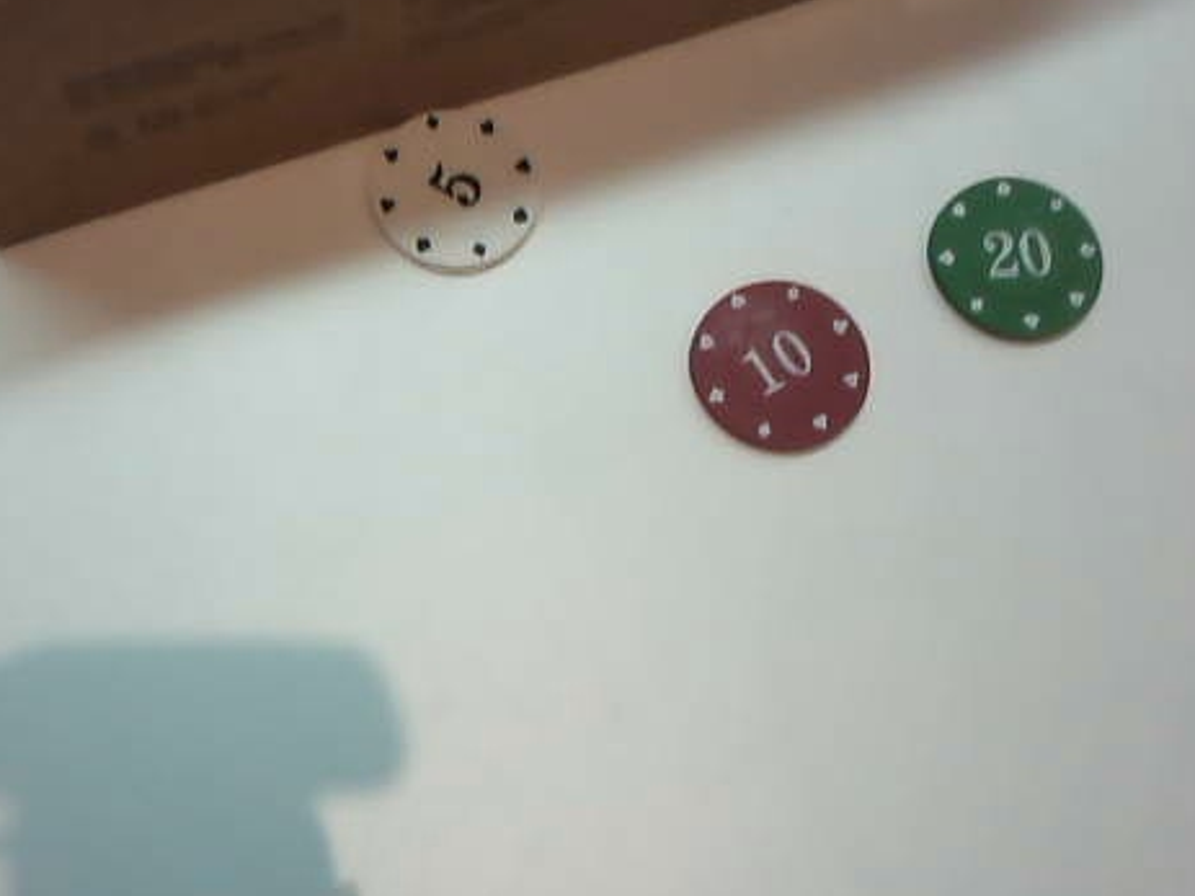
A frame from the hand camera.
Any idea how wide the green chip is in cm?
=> Around 3.9 cm.
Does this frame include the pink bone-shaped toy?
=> Nope.
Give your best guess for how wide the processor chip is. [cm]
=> The camera can't see the processor chip from here.
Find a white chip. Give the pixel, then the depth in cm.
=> x=452, y=192, 26.0 cm
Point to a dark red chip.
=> x=783, y=365
